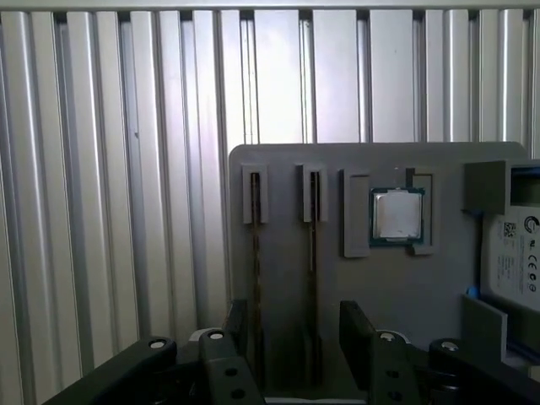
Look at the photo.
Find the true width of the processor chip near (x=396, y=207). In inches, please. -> I'd estimate 1.3in.
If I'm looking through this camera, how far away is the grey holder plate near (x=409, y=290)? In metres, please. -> 0.230m, roughly.
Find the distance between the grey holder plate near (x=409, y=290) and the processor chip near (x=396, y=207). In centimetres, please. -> My estimate is 6.2cm.
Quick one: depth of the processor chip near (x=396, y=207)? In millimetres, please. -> It's 213mm away.
